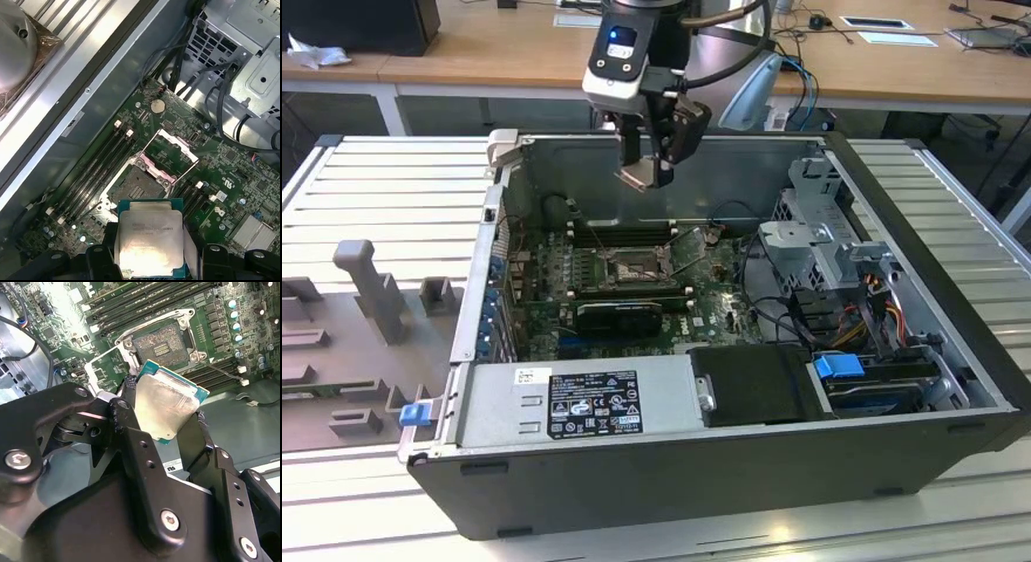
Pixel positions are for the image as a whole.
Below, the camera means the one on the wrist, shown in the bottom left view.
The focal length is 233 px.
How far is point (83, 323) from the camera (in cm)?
27.7
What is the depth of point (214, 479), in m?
0.100
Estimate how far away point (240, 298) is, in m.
0.258
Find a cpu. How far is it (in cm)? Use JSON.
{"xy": [166, 399], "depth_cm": 14.3}
